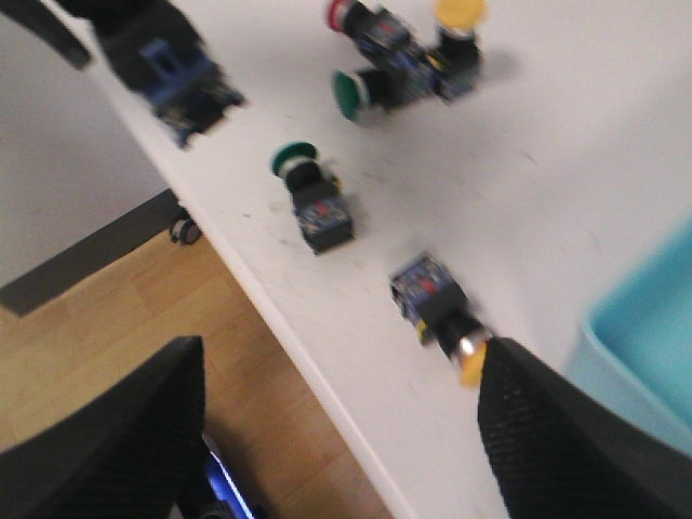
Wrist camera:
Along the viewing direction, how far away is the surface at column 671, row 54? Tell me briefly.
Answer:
Roughly 45.6 centimetres.
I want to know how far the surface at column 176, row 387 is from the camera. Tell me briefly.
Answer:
It's 9.8 centimetres away.
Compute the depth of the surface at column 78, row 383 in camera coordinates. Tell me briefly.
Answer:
Looks like 110.9 centimetres.
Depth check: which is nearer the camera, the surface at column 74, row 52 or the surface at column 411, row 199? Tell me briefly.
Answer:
Looks like the surface at column 74, row 52.
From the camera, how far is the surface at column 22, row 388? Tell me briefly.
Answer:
Somewhere near 111.3 centimetres.
